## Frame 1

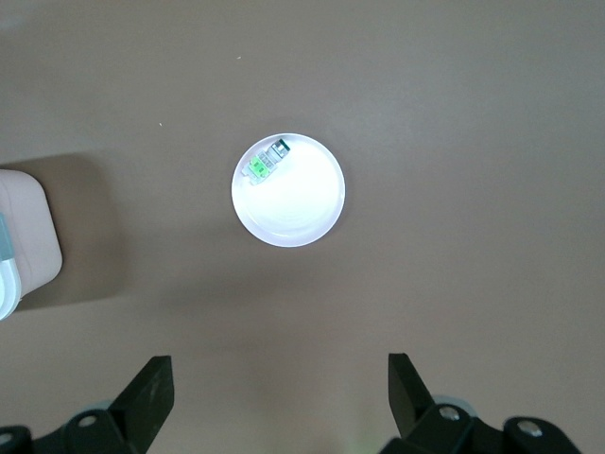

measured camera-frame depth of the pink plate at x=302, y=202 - 0.612m
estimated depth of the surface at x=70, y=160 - 0.615m
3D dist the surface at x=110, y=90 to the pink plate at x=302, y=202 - 0.366m
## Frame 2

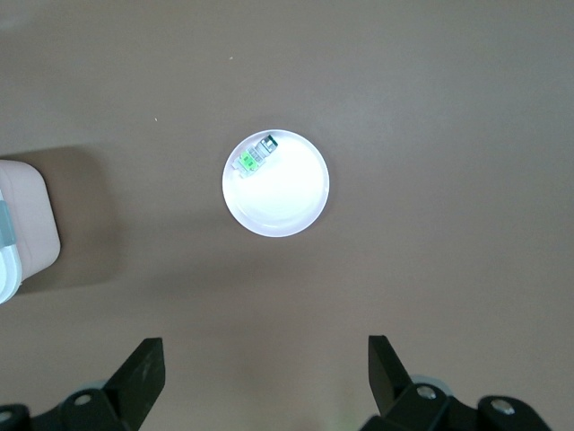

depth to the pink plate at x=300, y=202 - 0.617m
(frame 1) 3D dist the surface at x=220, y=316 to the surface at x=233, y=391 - 0.148m
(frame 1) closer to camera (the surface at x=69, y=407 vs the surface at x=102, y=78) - the surface at x=102, y=78
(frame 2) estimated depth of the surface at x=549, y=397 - 0.668m
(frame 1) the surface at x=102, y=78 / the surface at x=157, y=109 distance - 0.101m
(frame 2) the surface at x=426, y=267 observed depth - 0.634m
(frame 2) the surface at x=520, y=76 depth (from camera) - 0.578m
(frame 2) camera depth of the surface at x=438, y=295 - 0.642m
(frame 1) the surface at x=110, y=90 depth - 0.595m
